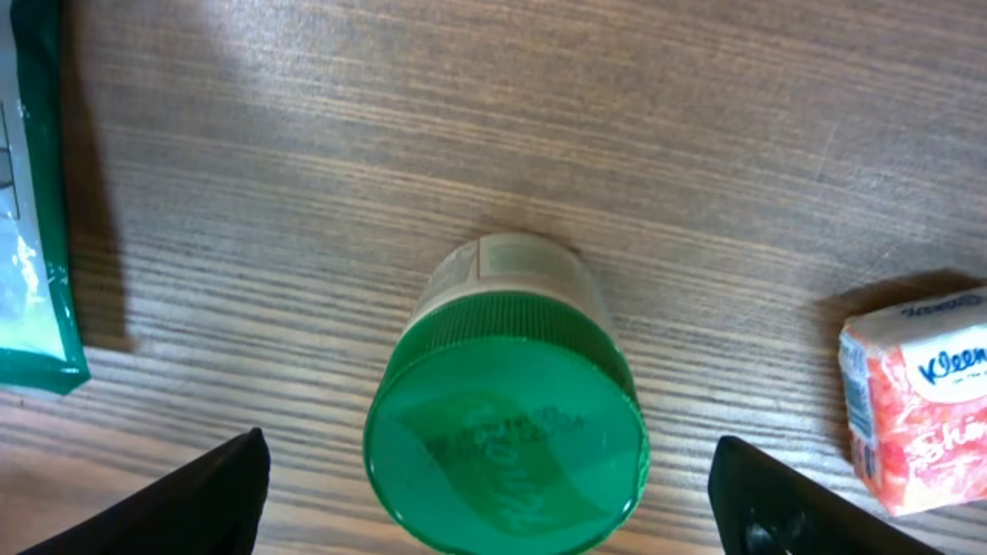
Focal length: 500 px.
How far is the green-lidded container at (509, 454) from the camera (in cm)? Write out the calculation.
Physical span ≈ 5.5 cm
Edge pixels: (377, 393), (634, 393)
Apparent span = 634 − 377 = 257 px
Distance from the camera = focal length × physical span / apparent span = 500 × 5.5 / 257 = 10.7 cm
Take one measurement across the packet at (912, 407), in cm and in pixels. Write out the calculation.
Physical span ≈ 7.6 cm
Edge pixels: (912, 302), (912, 512)
Apparent span = 512 − 302 = 210 px
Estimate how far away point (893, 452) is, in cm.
17.3
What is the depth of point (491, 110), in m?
0.17
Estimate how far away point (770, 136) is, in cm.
16.3
